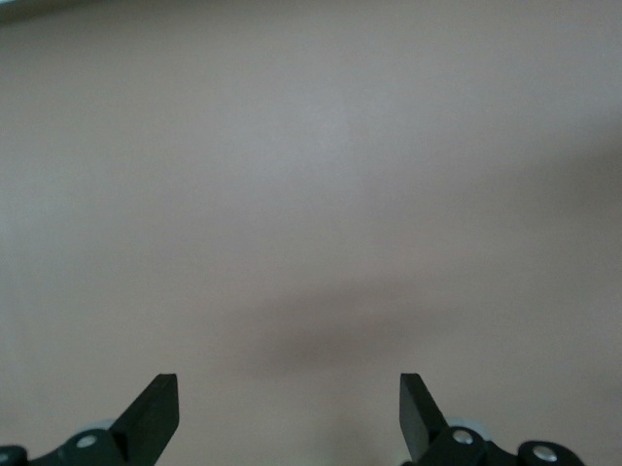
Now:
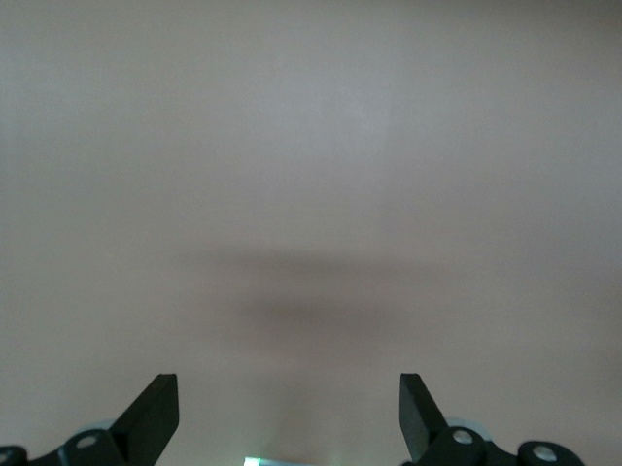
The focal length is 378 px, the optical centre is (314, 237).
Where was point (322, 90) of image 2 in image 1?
[275, 106]
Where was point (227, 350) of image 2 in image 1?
[261, 381]
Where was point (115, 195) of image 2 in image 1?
[113, 262]
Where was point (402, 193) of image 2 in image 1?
[381, 177]
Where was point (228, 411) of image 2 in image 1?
[280, 442]
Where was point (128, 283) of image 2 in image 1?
[149, 343]
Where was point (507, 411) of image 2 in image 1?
[557, 360]
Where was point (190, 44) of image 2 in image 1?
[144, 102]
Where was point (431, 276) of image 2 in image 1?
[434, 247]
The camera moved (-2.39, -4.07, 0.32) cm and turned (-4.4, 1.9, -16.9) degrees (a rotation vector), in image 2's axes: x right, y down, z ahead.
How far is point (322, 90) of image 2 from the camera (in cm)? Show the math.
Match in image 1: (275, 106)
Lens distortion: small
With the camera's turn undone = (275, 106) rotated by (4.4, -1.9, 16.9) degrees = (307, 65)
Parallax in y = 65 - 90 = -25 px
Pixels from centre = 65 - 237 = -172 px
Depth = (focal length * move down - pixels from centre * move ahead) / parallax = (378 * (-4.07) - (-172) * 0.32) / (-25) = (-1538.46 - (-55.04)) / (-25) = -1483.42 / (-25) = 59.3 cm
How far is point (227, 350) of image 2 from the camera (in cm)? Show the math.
Match in image 1: (261, 381)
Lens distortion: small
With the camera's turn undone = (261, 381) rotated by (4.4, -1.9, 16.9) degrees = (215, 327)
Parallax in y = 327 - 350 = -23 px
Pixels from centre = 327 - 237 = 90 px
Depth = (focal length * move down - pixels from centre * move ahead) / parallax = (378 * (-4.07) - 90 * 0.32) / (-23) = (-1538.46 - 28.8) / (-23) = -1567.26 / (-23) = 68.1 cm
